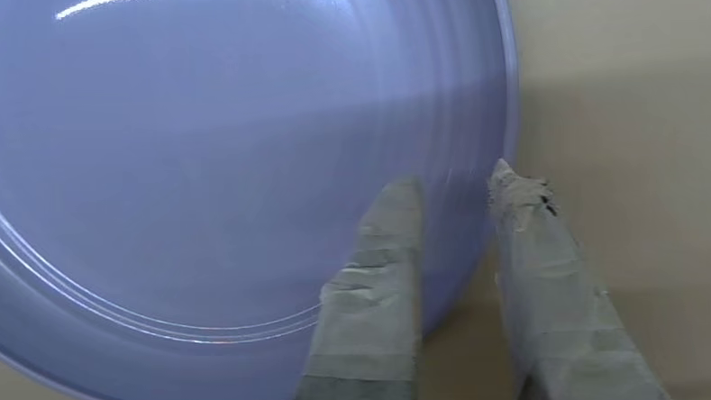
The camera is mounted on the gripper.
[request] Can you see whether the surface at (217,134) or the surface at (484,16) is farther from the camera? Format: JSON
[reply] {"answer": "surface at (217,134)"}
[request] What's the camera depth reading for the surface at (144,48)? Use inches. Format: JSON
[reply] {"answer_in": 7.3}
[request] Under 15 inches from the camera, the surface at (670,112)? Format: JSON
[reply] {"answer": true}
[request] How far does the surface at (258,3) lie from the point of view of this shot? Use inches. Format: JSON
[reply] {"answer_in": 7.0}
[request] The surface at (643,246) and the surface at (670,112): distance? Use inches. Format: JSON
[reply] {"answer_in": 1.7}
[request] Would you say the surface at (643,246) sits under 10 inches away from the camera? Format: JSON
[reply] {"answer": true}
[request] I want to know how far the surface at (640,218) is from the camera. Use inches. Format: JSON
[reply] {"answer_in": 7.0}
